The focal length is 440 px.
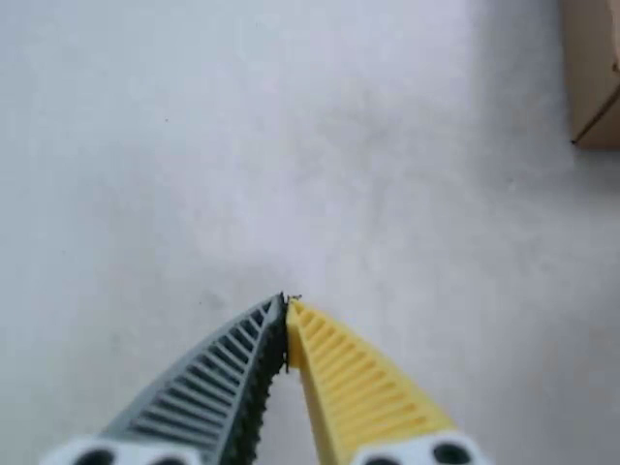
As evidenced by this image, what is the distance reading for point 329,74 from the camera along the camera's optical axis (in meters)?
0.204

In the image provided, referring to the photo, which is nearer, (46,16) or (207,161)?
(207,161)

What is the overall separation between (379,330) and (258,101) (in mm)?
118

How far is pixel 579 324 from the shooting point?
15.2 cm

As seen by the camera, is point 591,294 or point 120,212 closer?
point 591,294

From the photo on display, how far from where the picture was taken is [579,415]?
0.467 feet

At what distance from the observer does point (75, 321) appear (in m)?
0.179

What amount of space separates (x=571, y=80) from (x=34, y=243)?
9.33 inches

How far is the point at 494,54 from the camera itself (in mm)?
194

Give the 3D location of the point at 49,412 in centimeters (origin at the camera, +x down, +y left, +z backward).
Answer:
(6.8, 9.9, -16.7)

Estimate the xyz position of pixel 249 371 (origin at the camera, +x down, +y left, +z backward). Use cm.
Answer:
(3.0, 1.4, -9.7)

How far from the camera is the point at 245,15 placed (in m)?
0.224

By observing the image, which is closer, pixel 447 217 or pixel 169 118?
pixel 447 217

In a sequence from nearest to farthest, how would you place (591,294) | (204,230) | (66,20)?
(591,294) → (204,230) → (66,20)

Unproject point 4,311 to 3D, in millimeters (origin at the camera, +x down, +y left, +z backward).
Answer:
(33, 129, -184)

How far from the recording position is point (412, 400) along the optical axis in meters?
0.090

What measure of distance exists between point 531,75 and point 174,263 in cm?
17.1

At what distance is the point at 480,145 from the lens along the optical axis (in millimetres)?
180

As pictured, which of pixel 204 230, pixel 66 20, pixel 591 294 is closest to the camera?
pixel 591 294

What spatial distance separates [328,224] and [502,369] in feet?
0.269

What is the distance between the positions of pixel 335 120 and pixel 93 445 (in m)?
0.155

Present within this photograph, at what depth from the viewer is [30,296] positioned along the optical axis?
0.608 feet

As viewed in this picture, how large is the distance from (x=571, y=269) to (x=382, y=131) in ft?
0.297
